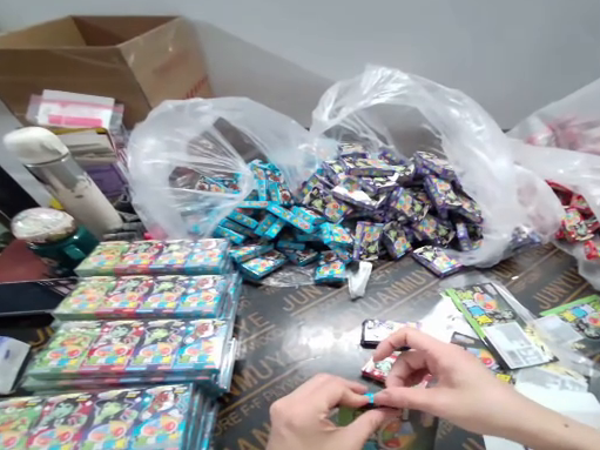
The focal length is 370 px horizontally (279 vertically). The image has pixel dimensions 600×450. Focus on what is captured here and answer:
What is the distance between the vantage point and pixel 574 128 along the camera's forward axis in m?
0.743

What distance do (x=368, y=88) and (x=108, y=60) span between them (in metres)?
0.456

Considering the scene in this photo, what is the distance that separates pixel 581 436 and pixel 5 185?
806 mm

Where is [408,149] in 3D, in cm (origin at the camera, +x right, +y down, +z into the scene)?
(23.9, -20.6, 81.4)

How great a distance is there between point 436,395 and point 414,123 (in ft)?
2.452

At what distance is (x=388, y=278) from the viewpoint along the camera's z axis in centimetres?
60.2

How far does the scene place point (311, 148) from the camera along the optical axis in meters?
0.742

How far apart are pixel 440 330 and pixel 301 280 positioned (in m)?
0.245

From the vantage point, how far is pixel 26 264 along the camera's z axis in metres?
0.703

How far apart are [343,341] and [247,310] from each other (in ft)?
0.561

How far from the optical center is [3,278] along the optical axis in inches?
26.62

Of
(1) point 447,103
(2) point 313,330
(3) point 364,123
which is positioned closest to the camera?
(2) point 313,330

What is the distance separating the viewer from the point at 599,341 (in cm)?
45.9

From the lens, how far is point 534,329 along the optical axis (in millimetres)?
483

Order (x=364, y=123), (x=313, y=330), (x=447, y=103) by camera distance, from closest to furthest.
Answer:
(x=313, y=330)
(x=447, y=103)
(x=364, y=123)

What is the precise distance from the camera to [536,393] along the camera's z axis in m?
0.390

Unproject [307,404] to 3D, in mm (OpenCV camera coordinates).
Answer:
(6, 166, 233)

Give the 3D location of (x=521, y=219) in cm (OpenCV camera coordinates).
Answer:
(37.0, -1.2, 58.3)

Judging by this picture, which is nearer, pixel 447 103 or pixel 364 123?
pixel 447 103

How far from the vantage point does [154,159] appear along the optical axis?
57.1 cm

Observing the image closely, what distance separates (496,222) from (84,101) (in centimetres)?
76.9
